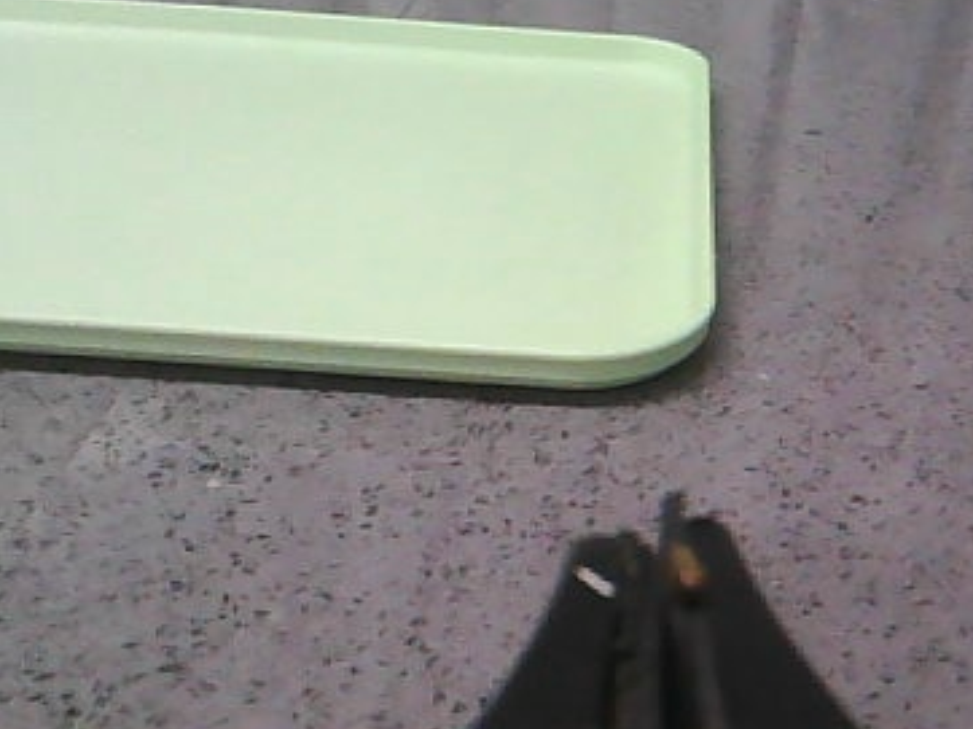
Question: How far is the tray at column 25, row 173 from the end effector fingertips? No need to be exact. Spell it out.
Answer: thirty-four centimetres

